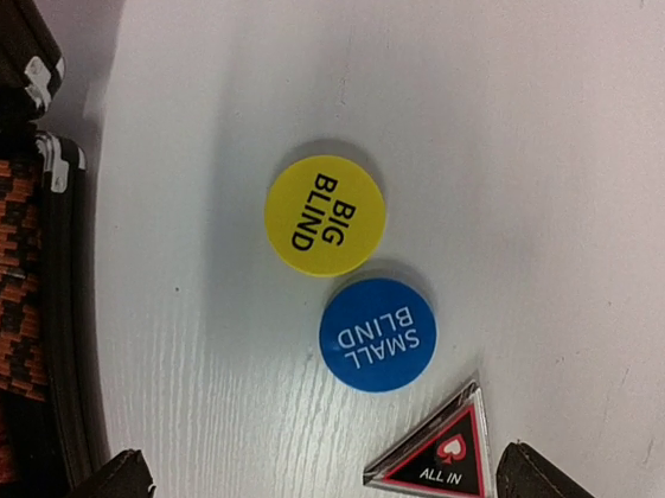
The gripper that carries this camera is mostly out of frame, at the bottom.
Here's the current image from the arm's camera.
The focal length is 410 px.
From the end effector fingertips to the blue disc @ (378, 324) it is 84 millimetres.
The Euclidean distance from the gripper fingertips to the yellow disc @ (326, 208) is 106 millimetres.
